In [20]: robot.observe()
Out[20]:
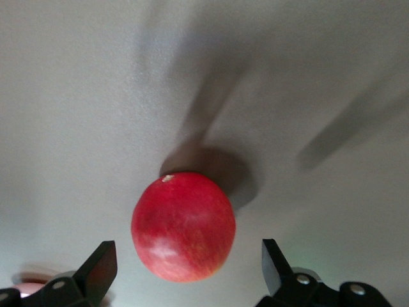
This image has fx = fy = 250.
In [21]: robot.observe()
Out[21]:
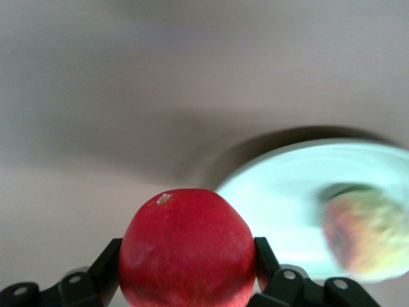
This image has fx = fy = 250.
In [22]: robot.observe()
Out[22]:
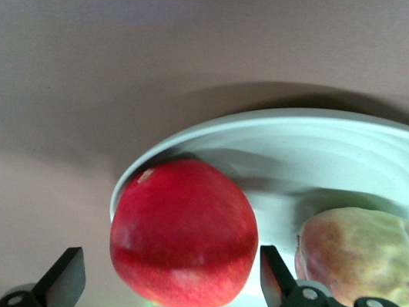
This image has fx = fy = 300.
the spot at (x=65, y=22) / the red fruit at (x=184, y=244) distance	0.115 metres.
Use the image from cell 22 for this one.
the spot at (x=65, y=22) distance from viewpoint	0.134 metres.
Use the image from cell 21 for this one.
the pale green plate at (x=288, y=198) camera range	0.250 metres.
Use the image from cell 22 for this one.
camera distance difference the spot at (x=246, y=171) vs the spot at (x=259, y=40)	0.048 metres.
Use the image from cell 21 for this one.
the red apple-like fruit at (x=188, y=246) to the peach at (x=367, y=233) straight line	0.167 metres.
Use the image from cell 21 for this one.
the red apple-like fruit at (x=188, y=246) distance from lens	0.110 metres.
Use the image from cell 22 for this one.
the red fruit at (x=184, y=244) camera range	0.132 metres.
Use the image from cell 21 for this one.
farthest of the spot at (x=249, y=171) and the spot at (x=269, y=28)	The spot at (x=249, y=171).
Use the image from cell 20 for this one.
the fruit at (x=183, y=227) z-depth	0.148 metres.
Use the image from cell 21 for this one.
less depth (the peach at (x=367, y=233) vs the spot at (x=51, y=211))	The peach at (x=367, y=233).
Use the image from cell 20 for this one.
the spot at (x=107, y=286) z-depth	0.136 metres.
